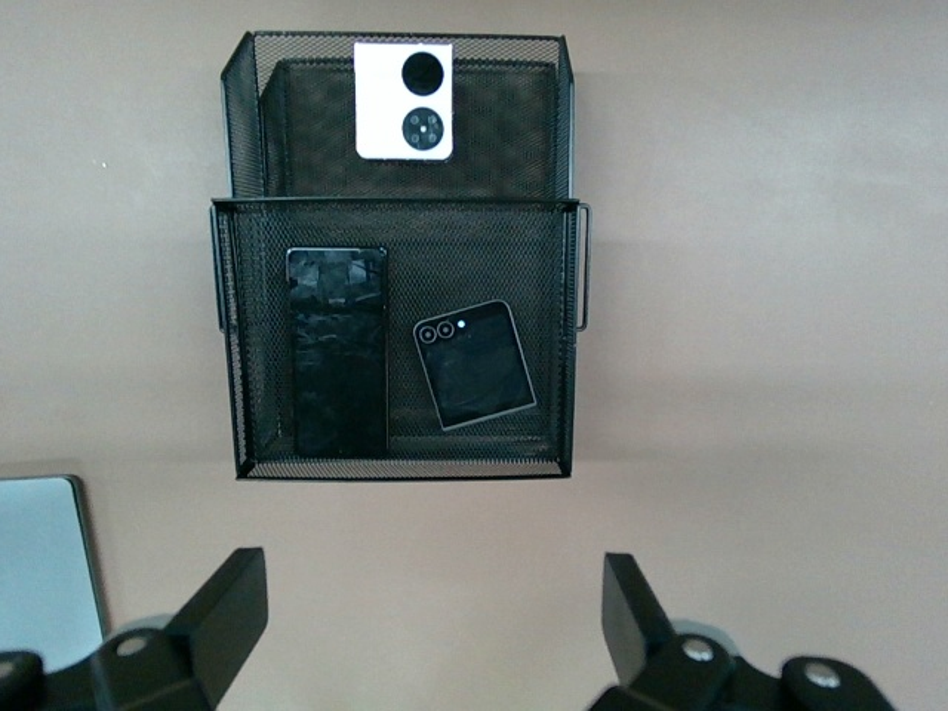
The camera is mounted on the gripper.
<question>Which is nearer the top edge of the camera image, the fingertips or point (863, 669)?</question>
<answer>the fingertips</answer>
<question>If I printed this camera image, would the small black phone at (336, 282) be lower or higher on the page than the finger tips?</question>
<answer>higher</answer>
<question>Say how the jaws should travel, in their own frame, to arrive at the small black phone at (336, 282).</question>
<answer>87 millimeters to the left / 85 millimeters up / 256 millimeters forward</answer>
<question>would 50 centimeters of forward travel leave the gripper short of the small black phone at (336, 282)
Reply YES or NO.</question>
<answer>NO</answer>
